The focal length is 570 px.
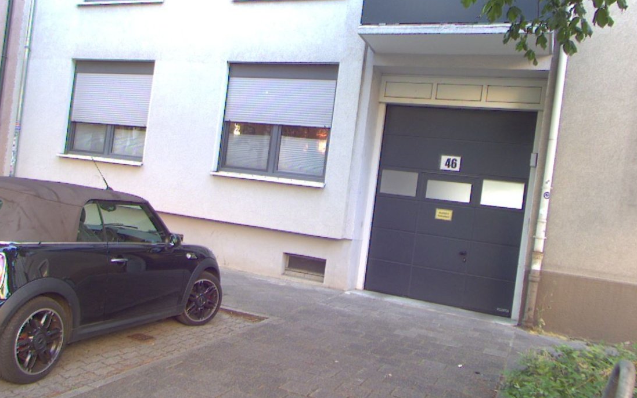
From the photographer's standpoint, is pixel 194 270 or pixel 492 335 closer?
pixel 194 270

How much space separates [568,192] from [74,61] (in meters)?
9.51

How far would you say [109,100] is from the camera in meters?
11.2

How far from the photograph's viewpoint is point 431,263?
30.3ft

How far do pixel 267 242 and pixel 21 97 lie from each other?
20.9 ft

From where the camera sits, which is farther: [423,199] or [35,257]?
[423,199]

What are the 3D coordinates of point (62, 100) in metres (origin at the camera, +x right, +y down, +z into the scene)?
(-5.24, -1.93, 11.52)

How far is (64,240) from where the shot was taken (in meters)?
4.44

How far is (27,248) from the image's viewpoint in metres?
4.00

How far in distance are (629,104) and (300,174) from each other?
4.81 m

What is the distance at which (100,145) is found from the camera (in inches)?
447

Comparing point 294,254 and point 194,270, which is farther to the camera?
point 294,254

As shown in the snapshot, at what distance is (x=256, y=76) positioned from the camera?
995 cm

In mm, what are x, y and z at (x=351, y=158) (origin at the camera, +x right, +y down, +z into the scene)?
(514, -611, 9108)

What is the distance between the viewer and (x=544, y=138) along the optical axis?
8.16 m

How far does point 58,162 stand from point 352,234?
6394mm

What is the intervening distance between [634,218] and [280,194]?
202 inches

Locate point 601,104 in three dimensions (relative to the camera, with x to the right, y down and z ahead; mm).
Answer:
(3796, -1220, 7918)

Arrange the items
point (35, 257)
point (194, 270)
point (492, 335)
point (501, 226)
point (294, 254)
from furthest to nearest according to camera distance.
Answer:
point (294, 254) > point (501, 226) > point (492, 335) > point (194, 270) > point (35, 257)

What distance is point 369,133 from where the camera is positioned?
9.27 m

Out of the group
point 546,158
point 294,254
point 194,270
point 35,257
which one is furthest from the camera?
point 294,254

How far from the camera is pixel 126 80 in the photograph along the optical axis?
36.3 feet

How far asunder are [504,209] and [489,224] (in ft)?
1.03
